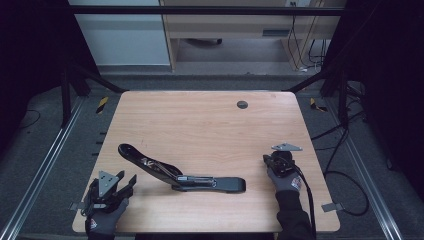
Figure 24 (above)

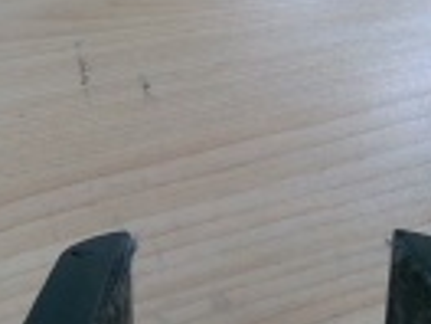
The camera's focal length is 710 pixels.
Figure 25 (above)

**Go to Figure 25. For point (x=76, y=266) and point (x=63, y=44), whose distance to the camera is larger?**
point (x=63, y=44)

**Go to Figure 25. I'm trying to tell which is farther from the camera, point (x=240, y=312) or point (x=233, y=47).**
point (x=233, y=47)

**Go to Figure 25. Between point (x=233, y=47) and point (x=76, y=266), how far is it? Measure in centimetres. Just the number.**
19.0

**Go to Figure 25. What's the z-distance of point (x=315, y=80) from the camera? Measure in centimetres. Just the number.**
25.7

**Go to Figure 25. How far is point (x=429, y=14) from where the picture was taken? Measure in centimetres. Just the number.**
28.5

